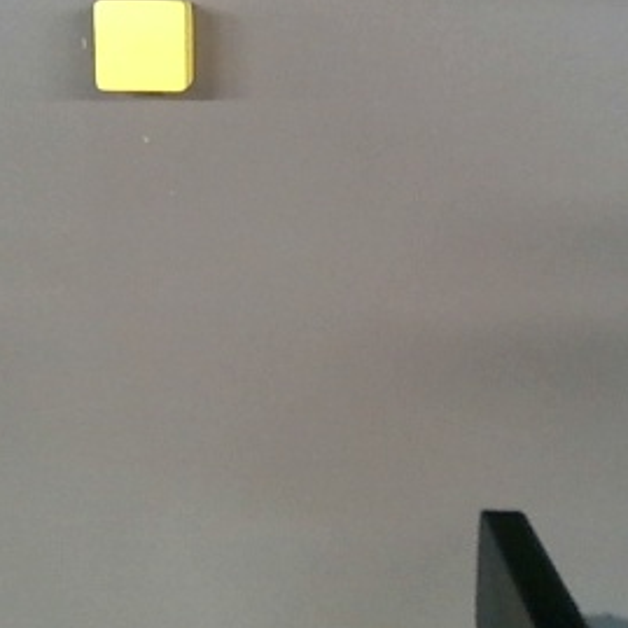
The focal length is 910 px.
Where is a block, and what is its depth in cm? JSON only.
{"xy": [145, 45], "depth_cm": 49.6}
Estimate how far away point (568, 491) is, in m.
0.603
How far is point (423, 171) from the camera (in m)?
0.558
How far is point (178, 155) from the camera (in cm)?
55.6
